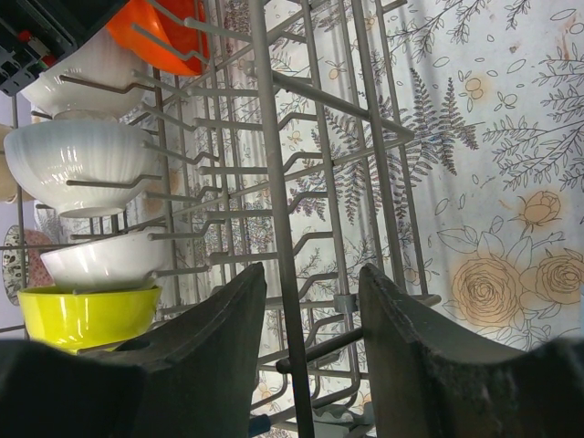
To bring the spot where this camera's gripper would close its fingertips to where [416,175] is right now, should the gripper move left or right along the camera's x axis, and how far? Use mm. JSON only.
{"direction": "right", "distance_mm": 75}

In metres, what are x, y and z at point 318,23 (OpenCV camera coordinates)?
(0.021, -0.154, 0.310)

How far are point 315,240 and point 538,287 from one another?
0.514ft

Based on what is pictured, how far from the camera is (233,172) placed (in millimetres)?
361

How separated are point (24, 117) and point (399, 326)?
86.8 centimetres

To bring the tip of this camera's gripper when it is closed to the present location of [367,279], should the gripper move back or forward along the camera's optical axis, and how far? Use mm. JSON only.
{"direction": "back", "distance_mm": 25}

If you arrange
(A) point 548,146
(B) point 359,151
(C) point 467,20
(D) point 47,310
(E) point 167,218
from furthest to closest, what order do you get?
(E) point 167,218 > (D) point 47,310 > (B) point 359,151 > (C) point 467,20 > (A) point 548,146

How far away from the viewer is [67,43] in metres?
0.224

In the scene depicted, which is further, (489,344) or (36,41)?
(36,41)

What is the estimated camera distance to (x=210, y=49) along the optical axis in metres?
0.359

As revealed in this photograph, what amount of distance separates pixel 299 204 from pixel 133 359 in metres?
0.261

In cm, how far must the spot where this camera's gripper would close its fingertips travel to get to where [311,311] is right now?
16.8

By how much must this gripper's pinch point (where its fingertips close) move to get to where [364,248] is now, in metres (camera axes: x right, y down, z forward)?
(0.045, 0.001, 0.133)

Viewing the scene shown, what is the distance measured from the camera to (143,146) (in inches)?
13.90

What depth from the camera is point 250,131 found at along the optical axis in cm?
36.0

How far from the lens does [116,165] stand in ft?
1.104

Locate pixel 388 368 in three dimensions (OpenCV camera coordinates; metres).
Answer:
(0.022, 0.034, 0.088)

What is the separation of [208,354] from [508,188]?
8.17 inches

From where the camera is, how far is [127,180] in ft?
1.143

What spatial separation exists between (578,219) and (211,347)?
0.207 m

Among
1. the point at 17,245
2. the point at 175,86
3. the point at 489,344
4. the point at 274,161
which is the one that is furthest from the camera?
the point at 17,245

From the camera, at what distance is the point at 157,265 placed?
35.8 centimetres

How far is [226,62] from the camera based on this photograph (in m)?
0.366

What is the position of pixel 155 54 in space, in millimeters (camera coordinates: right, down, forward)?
(-105, -127, 310)

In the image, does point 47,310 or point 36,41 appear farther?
point 47,310

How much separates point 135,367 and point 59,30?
23.7 centimetres
